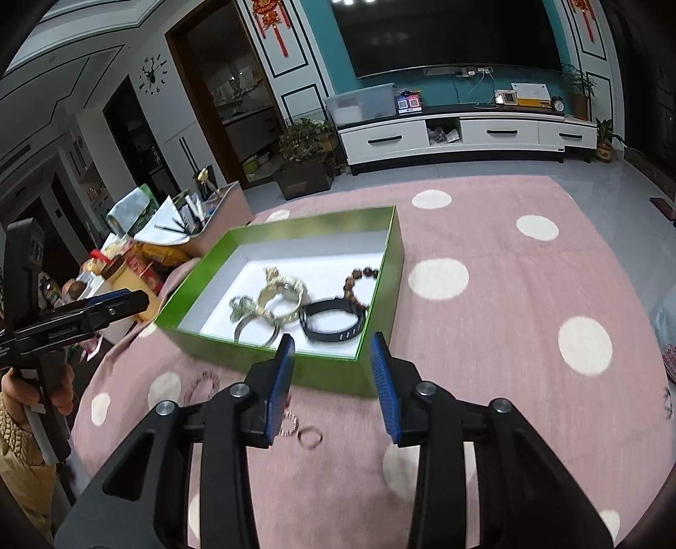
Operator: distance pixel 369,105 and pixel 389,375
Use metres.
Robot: 1.816
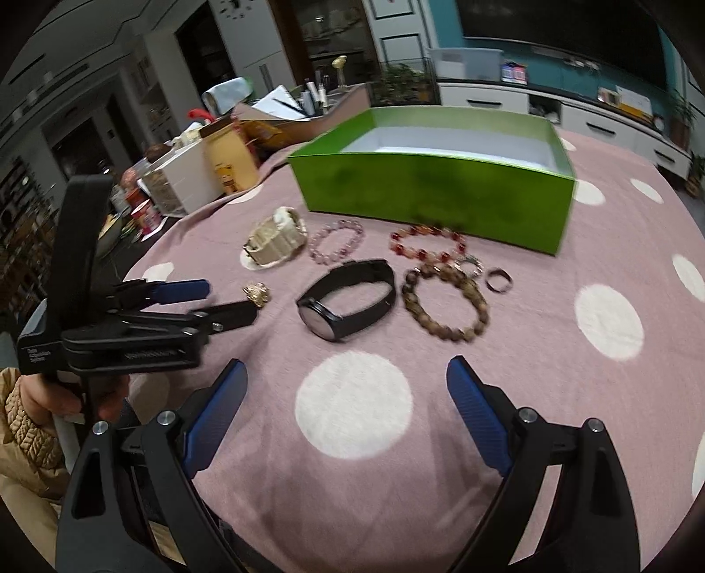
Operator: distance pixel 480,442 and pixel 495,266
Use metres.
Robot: 0.153
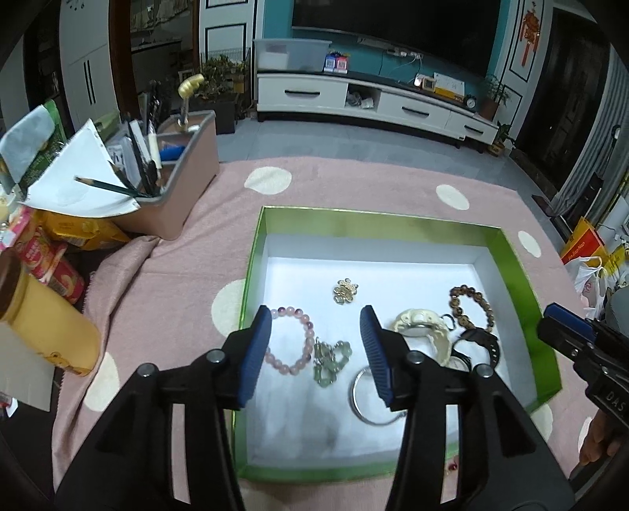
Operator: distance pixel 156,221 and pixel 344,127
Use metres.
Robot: 1.624
